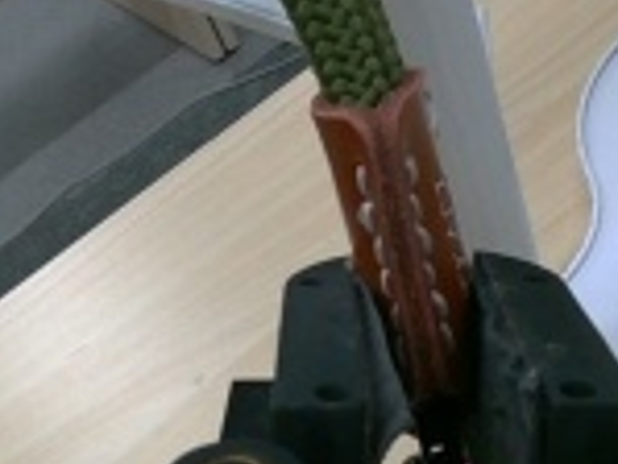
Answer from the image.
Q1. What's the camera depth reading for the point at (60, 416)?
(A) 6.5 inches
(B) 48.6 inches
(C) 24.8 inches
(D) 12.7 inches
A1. (D)

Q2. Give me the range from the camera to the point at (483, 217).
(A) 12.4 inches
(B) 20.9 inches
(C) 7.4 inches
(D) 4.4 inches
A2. (C)

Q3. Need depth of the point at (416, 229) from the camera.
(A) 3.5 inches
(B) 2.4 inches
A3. (A)

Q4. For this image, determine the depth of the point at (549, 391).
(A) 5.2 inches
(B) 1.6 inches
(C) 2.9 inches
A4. (C)

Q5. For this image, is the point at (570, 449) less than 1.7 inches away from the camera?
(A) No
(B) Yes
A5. (A)

